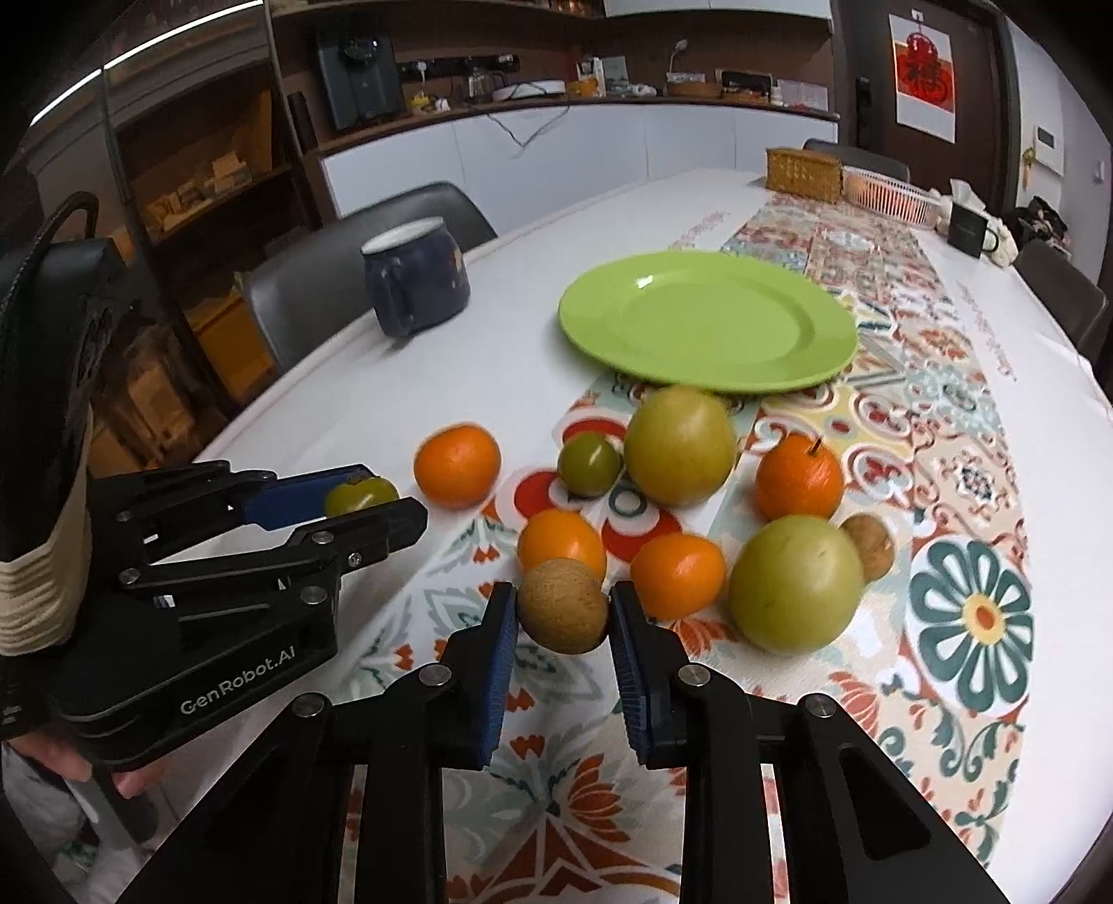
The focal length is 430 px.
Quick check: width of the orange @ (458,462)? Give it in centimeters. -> 4.1 cm
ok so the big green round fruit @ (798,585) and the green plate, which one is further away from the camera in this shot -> the green plate
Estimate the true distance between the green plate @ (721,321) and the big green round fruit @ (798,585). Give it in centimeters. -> 22.9 cm
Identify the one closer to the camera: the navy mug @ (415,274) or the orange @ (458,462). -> the orange
